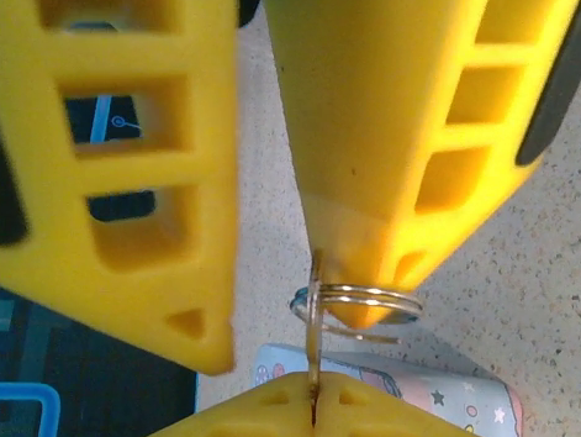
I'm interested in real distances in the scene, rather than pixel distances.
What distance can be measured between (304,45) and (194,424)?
2.41 inches

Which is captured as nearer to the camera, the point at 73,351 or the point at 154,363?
the point at 73,351

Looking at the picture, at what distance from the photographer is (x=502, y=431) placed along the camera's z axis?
0.661 feet

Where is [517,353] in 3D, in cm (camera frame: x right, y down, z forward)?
(10.5, 6.3, 21.7)

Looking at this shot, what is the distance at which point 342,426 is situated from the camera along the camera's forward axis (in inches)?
2.72

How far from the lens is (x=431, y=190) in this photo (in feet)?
0.214

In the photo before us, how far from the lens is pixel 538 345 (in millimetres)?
209

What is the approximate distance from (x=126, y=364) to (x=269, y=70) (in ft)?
1.281

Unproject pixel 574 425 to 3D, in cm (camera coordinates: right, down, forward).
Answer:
(11.6, 8.4, 18.9)

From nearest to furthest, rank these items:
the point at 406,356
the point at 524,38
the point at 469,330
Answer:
1. the point at 524,38
2. the point at 469,330
3. the point at 406,356

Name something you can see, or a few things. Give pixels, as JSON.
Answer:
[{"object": "thin key", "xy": [316, 325]}, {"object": "silvery key ring", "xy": [359, 301]}]

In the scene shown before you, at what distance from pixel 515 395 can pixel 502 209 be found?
9.0cm

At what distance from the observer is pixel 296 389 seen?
0.268 ft

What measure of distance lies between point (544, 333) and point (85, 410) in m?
0.514

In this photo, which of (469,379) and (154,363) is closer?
(469,379)

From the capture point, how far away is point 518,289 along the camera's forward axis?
0.223m

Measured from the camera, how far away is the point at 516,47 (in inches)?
2.07

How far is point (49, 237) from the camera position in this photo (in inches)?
1.64
